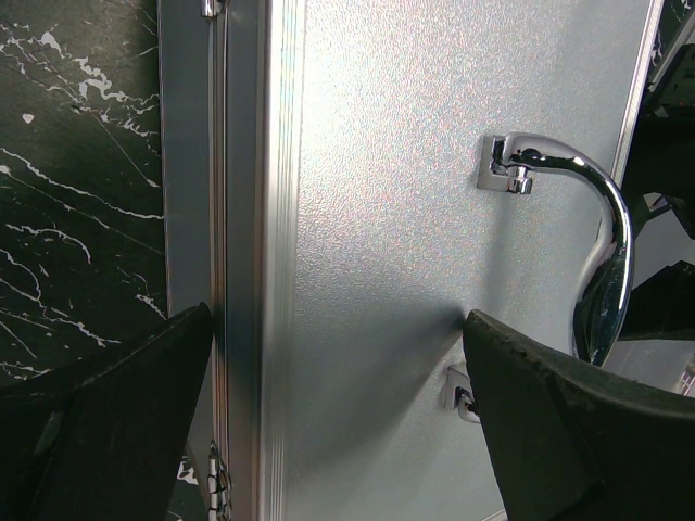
Question: I'd like the distance from the camera to pixel (512, 420). Reply in plain English.
Answer: It's about 0.11m away.

Question: Which one is closer to the lens, pixel (261, 97) or pixel (175, 317), in this image? Reply in plain English.
Answer: Closer: pixel (261, 97)

Question: What's the camera's distance to pixel (512, 101)? Reply in plain English.
Answer: Close to 0.13m.

Question: Could you check which is nearer to the camera, pixel (118, 496) or pixel (529, 197)? Reply in plain English.
Answer: Pixel (118, 496) is in front.

Question: Need depth of pixel (554, 96) from the camera. Reply in plain English.
Answer: Looks like 0.14m.

Question: Determine the distance from pixel (118, 496) to pixel (554, 96). Reply in plain English.
Answer: Looks like 0.17m.

